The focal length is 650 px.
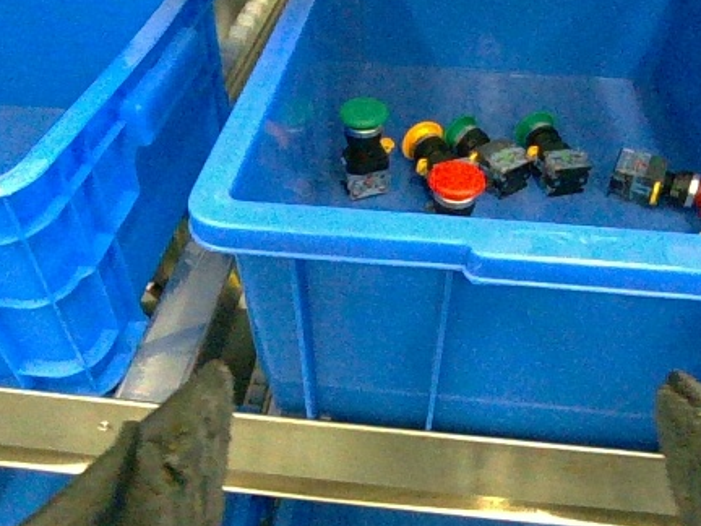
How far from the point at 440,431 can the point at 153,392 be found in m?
0.168

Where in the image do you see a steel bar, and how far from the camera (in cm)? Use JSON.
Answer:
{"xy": [429, 453], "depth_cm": 34.8}

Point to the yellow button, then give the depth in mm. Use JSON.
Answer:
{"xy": [421, 133], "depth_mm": 548}

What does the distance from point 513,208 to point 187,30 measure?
11.08 inches

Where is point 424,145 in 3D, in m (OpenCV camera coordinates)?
(0.063, -0.100, 0.544)

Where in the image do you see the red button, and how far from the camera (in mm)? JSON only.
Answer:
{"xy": [456, 181], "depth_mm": 487}

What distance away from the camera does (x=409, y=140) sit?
1.816 feet

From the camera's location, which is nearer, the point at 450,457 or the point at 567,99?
the point at 450,457

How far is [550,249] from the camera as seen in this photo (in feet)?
0.801

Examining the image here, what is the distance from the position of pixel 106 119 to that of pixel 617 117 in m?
0.479

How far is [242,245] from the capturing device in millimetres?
265

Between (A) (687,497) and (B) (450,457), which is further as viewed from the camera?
(B) (450,457)

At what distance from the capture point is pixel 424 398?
1.163 feet

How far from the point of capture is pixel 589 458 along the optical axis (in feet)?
1.092

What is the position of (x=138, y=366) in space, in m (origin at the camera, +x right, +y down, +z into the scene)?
(-0.126, 0.061, 0.394)

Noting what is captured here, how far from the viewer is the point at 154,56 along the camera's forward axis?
0.398 meters

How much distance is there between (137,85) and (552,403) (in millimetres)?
295

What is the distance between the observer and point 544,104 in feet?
2.101

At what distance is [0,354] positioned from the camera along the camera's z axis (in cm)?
36.8
